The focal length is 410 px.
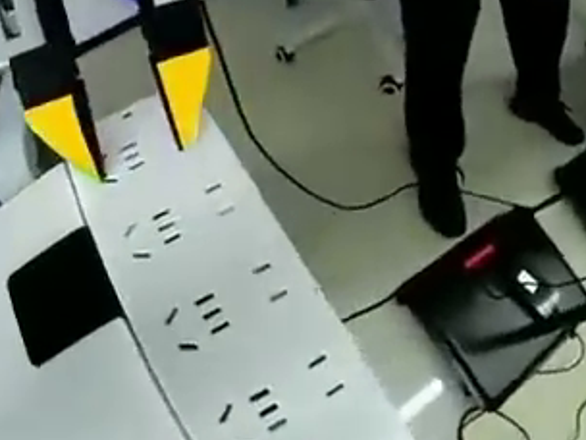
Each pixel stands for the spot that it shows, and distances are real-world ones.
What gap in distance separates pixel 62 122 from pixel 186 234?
0.227ft

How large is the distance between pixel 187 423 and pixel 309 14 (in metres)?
1.456

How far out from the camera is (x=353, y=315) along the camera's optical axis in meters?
0.919

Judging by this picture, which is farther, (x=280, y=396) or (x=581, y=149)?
(x=581, y=149)

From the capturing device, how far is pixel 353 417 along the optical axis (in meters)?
0.137

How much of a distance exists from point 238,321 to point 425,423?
0.850 meters

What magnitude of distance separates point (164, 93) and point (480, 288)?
903 mm

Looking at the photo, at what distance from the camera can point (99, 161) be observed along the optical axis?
0.165 m

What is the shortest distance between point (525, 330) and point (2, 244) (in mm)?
992

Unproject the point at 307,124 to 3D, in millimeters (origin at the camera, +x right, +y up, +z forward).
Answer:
(38, 270, 1125)

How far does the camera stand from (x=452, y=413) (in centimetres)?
81.8

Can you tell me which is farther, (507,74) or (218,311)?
(507,74)

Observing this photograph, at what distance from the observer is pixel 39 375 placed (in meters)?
0.148

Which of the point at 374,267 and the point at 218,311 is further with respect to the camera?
the point at 374,267

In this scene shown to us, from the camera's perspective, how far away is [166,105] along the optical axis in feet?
0.519

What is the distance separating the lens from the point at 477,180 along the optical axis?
1.071 m

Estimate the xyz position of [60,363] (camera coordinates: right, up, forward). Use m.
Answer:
(-0.104, -0.058, 0.150)

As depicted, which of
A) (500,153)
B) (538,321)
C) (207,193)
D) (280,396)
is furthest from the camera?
(500,153)

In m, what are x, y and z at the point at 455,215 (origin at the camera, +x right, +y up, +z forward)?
(0.411, 0.022, 0.976)

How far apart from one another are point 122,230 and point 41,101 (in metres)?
0.065

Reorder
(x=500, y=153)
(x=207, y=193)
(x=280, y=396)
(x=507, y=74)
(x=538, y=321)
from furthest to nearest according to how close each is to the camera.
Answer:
(x=507, y=74), (x=500, y=153), (x=538, y=321), (x=207, y=193), (x=280, y=396)

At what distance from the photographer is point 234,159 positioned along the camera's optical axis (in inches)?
7.09

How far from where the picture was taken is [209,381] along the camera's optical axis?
13.8 cm
